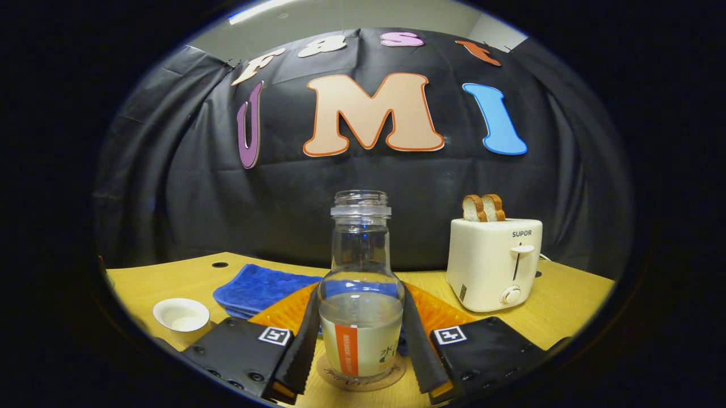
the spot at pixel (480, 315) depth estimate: 7.7 inches.
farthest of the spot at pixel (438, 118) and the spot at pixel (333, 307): The spot at pixel (438, 118).
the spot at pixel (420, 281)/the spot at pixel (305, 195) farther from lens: The spot at pixel (305, 195).
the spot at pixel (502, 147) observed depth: 13.9 inches.
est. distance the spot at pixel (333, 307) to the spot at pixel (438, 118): 19.5 inches.
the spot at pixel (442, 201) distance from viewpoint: 15.9 inches.
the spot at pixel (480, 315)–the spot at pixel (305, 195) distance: 19.6 inches.
